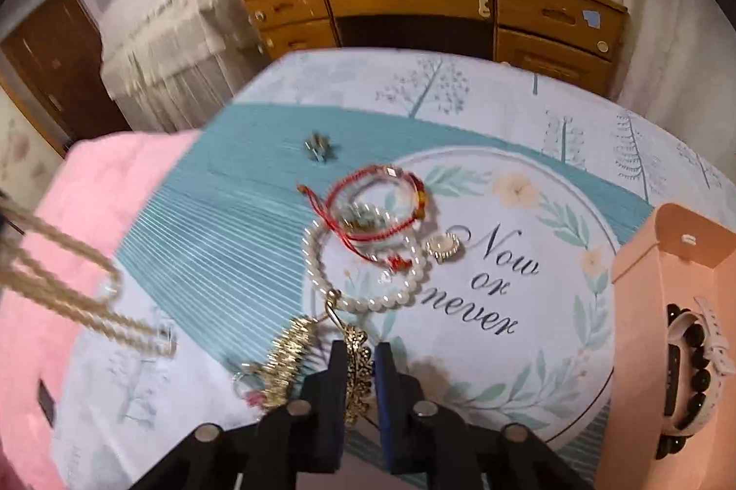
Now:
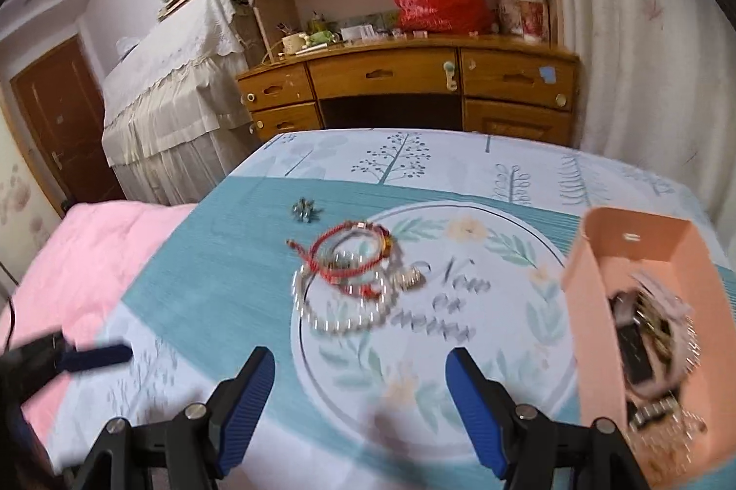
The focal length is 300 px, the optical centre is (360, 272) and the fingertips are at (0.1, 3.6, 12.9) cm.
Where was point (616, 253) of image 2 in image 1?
[670, 250]
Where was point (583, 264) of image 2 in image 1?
[644, 265]
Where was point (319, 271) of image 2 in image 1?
[337, 230]
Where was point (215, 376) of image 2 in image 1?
[216, 355]
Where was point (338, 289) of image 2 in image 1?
[360, 254]
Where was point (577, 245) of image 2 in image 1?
[640, 240]
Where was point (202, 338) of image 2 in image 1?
[201, 307]
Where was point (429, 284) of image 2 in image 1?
[468, 256]
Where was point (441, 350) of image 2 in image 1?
[478, 344]
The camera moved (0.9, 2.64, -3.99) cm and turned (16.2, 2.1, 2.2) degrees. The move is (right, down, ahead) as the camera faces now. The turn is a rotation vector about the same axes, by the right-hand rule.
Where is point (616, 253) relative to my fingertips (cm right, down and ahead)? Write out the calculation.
Same point in image 1: (670, 250)
Lens distortion: too large to triangulate
Depth by eye ≈ 16.7 cm
Right of the camera ≈ 19.8 cm
Down from the camera ≈ -1.5 cm
From the fingertips = (right, down, depth) - fingertips = (19.8, -1.5, 16.7) - (0.1, 3.6, 12.9) = (19.7, -5.1, 3.8) cm
Between the fingers? no
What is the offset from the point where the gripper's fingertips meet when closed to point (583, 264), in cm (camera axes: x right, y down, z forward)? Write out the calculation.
Same point in image 1: (644, 265)
Lens distortion: large, but it has little effect on this depth
Corrected for the turn = (644, 265) rotated by (-16.2, -2.1, -2.2) degrees = (633, 339)
Disparity in y = 339 - 264 = 75 px
Pixels from centre = 339 - 272 = 67 px
Depth = (focal length * move down - pixels from centre * move ahead) / disparity = (300 * 2.64 - 67 * (-3.99)) / 75 = (792 - (-267.33)) / 75 = 1059.33 / 75 = 14.1 cm
Right of the camera ≈ 13.2 cm
Down from the camera ≈ -0.5 cm
From the fingertips = (right, down, depth) - fingertips = (13.2, -0.5, 14.1) - (0.1, 3.6, 12.9) = (13.1, -4.1, 1.2) cm
Between the fingers? no
